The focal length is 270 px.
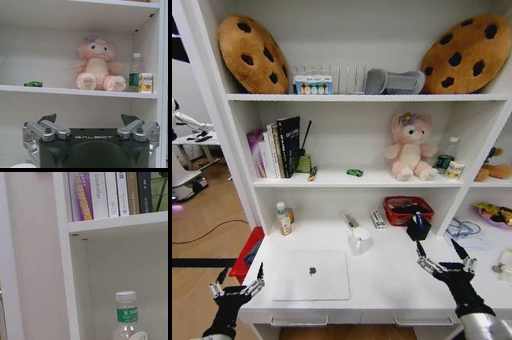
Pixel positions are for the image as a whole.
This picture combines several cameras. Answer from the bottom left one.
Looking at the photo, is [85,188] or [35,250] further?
[35,250]

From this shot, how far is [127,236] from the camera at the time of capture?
28.06 inches

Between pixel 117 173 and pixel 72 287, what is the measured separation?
0.788ft

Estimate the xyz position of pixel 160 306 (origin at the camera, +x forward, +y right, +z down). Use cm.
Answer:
(71.3, 20.5, 13.6)

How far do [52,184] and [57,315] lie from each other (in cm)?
36.6

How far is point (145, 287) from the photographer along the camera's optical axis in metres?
0.72

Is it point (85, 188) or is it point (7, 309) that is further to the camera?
point (7, 309)

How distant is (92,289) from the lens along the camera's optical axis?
2.425ft

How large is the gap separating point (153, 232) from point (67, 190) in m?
0.26

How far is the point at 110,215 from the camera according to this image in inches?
21.65

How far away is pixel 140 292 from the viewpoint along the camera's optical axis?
2.365 feet

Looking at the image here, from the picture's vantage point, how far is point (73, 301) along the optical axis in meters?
0.50

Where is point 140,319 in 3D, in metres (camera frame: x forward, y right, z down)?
(0.719, 0.154, 0.173)

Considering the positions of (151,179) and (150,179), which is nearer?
(150,179)

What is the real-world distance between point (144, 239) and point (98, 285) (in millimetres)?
173

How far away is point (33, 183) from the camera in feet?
2.54

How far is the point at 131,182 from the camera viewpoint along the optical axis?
0.54 metres
